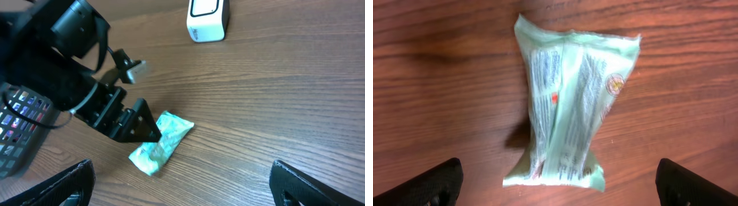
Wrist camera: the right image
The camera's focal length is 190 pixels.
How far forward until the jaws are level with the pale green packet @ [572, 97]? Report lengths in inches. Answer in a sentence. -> To be level with the pale green packet @ [572, 97], the gripper must still advance 1.3 inches.
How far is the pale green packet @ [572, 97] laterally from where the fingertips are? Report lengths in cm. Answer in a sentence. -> Taken left-right from the claw, the pale green packet @ [572, 97] is located 1.1 centimetres right.
